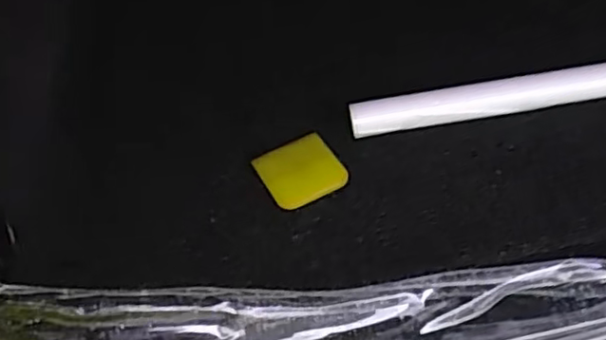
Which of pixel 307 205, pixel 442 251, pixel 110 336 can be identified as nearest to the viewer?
pixel 110 336

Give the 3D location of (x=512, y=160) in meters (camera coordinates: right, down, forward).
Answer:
(0.175, -0.008, 0.528)

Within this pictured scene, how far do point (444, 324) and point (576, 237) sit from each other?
5.22 inches

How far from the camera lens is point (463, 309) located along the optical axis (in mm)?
414

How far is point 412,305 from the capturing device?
1.376ft

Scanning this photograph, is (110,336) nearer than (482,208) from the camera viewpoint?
Yes

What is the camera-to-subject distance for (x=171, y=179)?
0.574 meters

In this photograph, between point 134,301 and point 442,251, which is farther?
point 442,251

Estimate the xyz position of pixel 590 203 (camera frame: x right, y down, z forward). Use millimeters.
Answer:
(219, 26, 482)

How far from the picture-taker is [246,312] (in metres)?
0.420

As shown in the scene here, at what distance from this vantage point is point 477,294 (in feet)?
1.381

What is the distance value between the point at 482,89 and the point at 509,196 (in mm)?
105

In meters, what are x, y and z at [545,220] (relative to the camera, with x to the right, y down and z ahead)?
(0.183, 0.038, 0.477)

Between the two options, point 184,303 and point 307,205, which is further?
point 307,205

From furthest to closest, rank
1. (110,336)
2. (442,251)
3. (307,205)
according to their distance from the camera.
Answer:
(307,205), (442,251), (110,336)

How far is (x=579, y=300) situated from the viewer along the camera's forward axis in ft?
1.372

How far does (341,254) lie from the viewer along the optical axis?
0.481 m

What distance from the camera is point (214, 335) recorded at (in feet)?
1.360

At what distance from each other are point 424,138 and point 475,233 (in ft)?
0.384

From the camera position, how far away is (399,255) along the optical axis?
472 millimetres

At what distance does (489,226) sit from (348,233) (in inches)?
4.25

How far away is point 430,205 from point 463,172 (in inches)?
1.82

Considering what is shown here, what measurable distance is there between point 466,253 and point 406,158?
0.117 meters
